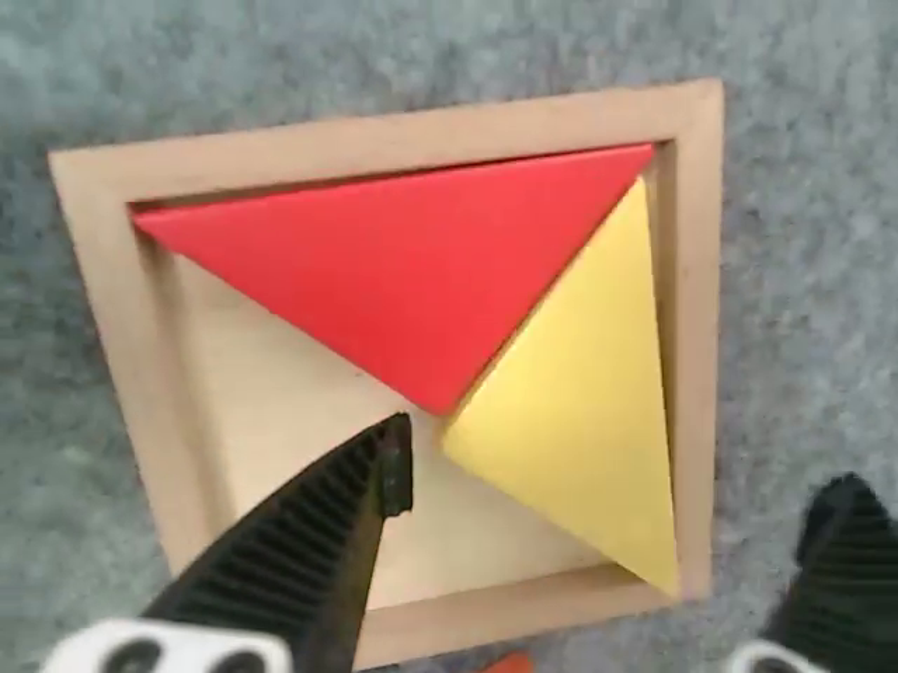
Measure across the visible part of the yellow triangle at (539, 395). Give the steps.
Actual size ~ 4.3 cm
Edge pixels: (464, 402), (661, 386)
Size in pixels = sqrt((661 - 464)**2 + (402 - 386)**2) = 198 px
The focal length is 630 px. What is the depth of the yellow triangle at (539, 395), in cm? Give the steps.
Distance = focal length * actual size / size in pixels = 630 * 4.3 / 198 = 13.7 cm
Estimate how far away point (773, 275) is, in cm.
14.5
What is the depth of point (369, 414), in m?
0.137
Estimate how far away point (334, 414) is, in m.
0.136
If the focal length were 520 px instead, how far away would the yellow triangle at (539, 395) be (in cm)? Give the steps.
Distance = focal length * actual size / size in pixels = 520 * 4.3 / 198 = 11.3 cm
